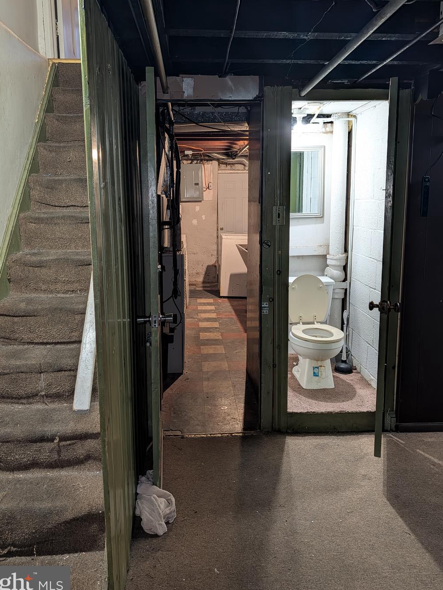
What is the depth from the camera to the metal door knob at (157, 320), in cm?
230.6
